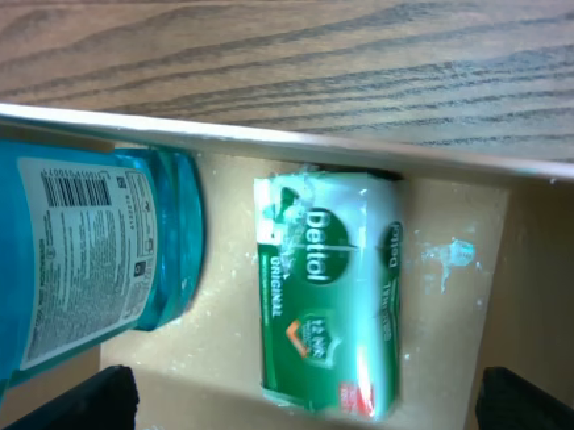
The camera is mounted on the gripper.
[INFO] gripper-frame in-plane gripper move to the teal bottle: Left by 6.7 centimetres, up by 2.5 centimetres
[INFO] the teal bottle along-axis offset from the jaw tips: 2.9 centimetres
